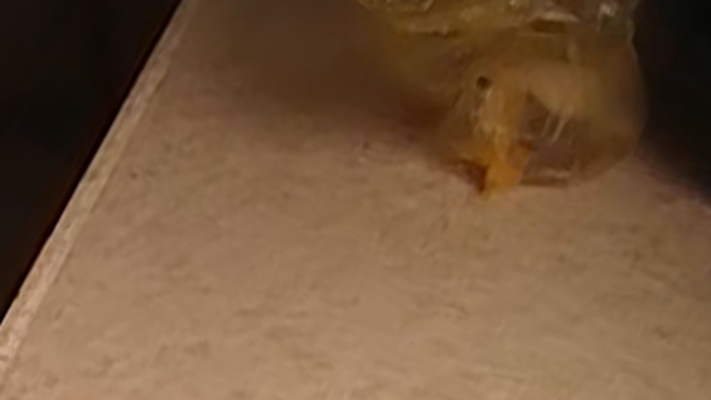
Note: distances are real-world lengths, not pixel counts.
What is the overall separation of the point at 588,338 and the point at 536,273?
2.40 inches

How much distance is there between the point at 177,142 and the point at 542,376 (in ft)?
1.008

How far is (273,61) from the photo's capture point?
3.243ft

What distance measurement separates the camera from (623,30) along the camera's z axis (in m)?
0.797

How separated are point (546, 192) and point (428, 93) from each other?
0.324ft

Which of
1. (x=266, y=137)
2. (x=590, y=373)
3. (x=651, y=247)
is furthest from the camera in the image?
(x=266, y=137)

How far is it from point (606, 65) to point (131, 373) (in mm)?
352

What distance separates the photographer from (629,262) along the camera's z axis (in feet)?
2.696

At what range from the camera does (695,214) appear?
2.829 ft

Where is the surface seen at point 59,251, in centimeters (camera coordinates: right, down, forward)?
(-17.7, 3.1, 84.1)

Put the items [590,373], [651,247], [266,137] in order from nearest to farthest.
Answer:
[590,373] → [651,247] → [266,137]

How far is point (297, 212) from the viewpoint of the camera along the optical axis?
0.876m

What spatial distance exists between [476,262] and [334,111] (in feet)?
0.565

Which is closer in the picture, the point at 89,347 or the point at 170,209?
the point at 89,347

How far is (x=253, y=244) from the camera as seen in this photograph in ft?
2.799

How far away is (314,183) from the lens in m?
0.898

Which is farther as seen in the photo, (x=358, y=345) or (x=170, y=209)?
(x=170, y=209)

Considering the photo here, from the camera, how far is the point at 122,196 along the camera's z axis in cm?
88.3

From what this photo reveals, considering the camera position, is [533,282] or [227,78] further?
[227,78]

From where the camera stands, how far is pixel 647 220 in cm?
85.5

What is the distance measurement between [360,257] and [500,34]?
0.530 ft

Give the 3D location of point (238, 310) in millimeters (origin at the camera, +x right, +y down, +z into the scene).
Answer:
(-67, 63, 802)

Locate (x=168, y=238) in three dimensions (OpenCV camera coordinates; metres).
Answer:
(-0.113, 0.023, 0.848)
